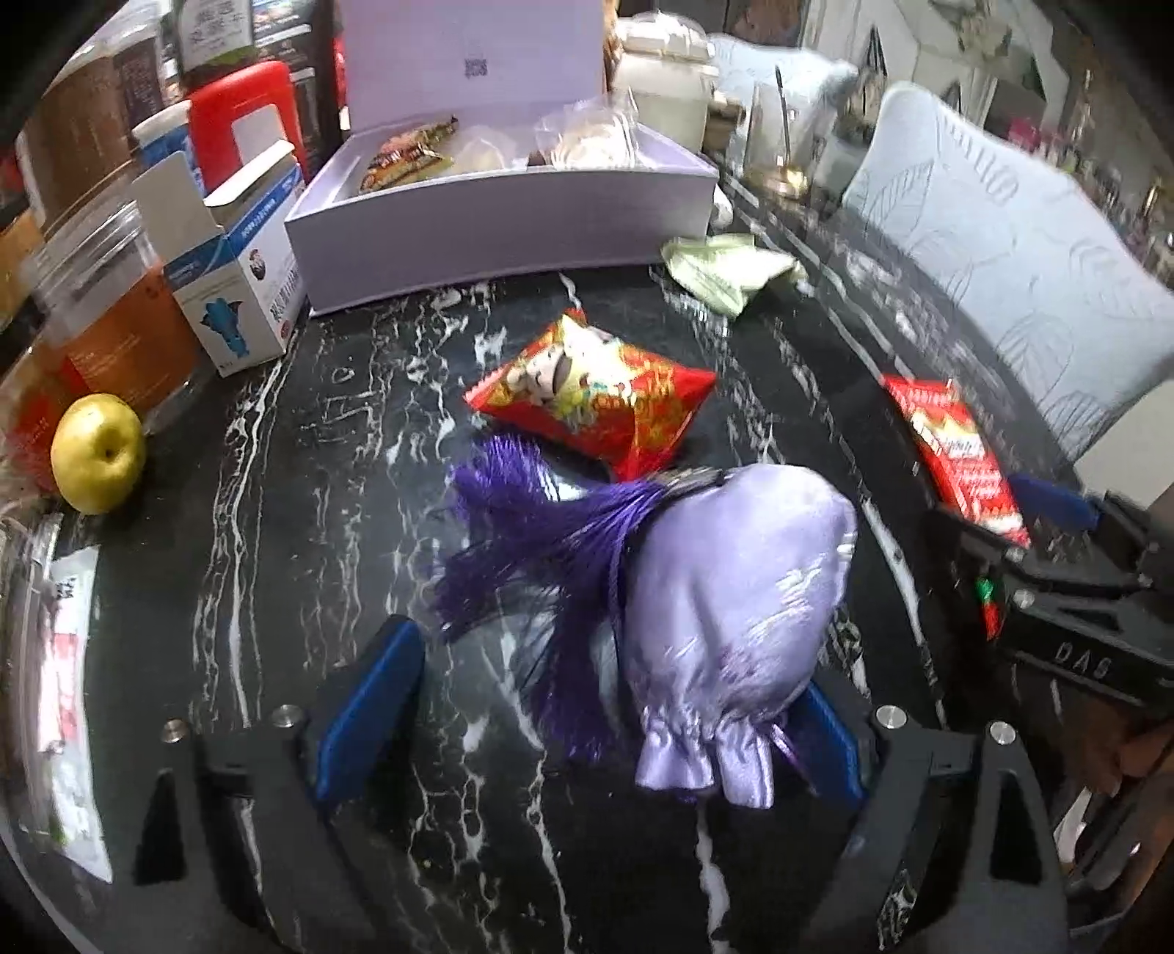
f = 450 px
closer: the lavender box at column 617, row 216 or the snack packet at column 617, row 402: snack packet
the snack packet at column 617, row 402 overall length (m): 0.057
the snack packet at column 617, row 402 aperture needed (m): 0.037
real distance the snack packet at column 617, row 402 to the lavender box at column 617, row 216 (m): 0.134
